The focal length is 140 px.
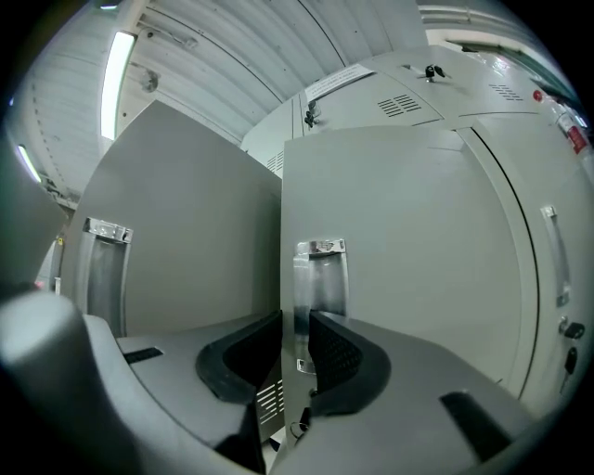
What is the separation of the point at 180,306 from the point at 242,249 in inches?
3.31

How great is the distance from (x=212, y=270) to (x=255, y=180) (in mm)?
134

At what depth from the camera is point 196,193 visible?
0.12 m

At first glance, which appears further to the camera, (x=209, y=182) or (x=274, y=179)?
(x=274, y=179)

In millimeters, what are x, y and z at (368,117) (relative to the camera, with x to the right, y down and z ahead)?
(132, -233, 196)

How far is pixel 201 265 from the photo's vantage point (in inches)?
4.37

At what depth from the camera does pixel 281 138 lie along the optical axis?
13.41 inches

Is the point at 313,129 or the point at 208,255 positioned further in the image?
the point at 313,129

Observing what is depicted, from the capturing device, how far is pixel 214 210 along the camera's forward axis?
13.1 cm

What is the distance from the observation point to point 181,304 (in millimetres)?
88

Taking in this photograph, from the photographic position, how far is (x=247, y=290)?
0.476 feet

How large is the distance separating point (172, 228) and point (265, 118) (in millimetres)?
626

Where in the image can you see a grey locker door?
(407, 278)

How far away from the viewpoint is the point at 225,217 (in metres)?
0.14

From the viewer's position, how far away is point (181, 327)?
8.3cm

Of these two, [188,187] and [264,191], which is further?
[264,191]

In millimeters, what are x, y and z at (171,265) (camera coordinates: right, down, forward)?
(-102, 20, 89)

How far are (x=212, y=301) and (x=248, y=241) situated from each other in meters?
0.08
